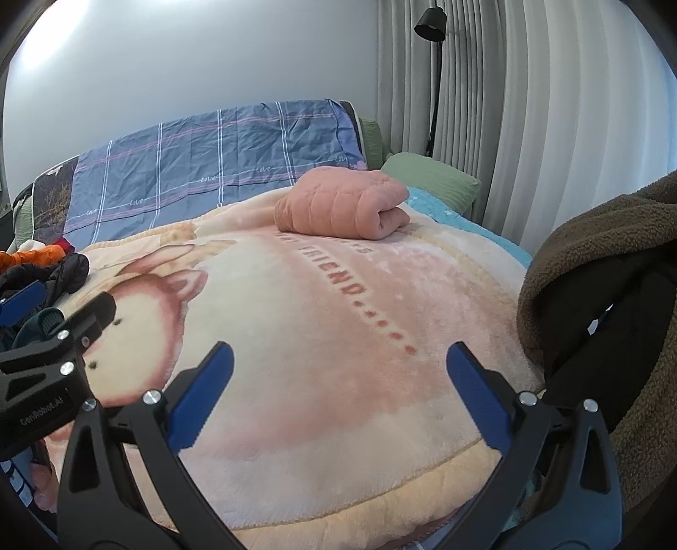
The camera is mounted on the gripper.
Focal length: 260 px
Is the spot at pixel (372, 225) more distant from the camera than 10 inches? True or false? true
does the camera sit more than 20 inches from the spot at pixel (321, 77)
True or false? true
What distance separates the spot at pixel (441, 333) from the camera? Close to 11.2 inches.
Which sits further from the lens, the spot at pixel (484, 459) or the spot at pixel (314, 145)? The spot at pixel (314, 145) sits farther back.
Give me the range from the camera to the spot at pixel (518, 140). The spot at pixel (518, 140) sits about 26.4 inches away.
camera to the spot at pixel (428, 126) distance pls Maybe 41.6 inches.
